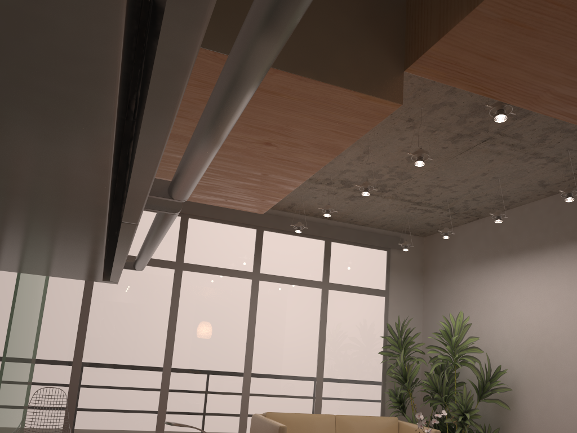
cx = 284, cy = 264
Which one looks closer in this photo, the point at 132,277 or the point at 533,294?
the point at 533,294

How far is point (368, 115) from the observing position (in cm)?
248

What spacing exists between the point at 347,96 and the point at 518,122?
232 centimetres

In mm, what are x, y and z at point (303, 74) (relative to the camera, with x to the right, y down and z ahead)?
(82, -838, 2192)

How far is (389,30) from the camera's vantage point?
2.40 metres

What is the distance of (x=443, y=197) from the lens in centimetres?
584

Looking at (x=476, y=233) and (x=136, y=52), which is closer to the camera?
(x=136, y=52)

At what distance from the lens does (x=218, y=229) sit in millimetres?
6540

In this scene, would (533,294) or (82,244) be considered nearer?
(82,244)

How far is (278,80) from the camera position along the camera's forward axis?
2237 mm

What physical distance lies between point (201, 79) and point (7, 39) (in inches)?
86.3

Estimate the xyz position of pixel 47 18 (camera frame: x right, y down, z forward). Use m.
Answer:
(-0.10, -0.10, 0.21)

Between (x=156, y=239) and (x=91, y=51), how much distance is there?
0.53 metres

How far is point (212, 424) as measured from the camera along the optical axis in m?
6.14

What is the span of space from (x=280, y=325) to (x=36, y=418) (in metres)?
3.03

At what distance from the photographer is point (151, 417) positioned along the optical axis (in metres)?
5.91

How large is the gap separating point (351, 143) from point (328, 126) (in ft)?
0.77

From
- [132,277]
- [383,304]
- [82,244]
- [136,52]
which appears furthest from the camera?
[383,304]

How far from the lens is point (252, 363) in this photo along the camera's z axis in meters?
6.43

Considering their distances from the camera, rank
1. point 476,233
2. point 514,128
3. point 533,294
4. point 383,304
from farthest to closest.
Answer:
point 383,304
point 476,233
point 533,294
point 514,128

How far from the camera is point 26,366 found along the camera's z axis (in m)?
3.11

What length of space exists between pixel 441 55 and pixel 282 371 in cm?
496

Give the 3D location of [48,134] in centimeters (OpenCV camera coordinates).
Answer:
(-16, -9, 33)
